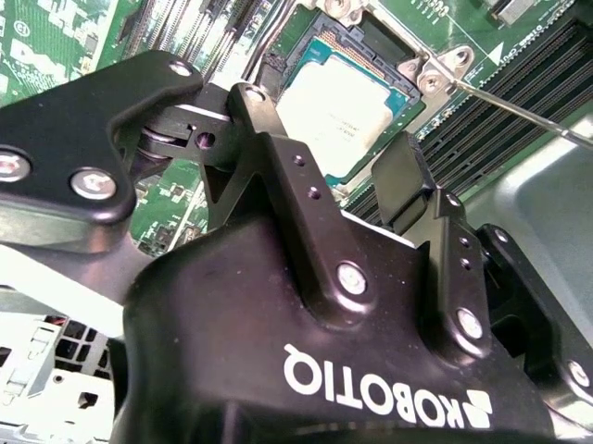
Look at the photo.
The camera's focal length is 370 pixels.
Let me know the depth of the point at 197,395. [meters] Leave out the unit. 0.044
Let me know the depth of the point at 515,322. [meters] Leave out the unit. 0.093
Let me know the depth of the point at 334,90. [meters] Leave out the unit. 0.139
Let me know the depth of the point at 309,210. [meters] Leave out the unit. 0.069
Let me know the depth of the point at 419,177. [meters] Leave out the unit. 0.113
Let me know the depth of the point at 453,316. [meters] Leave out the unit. 0.067
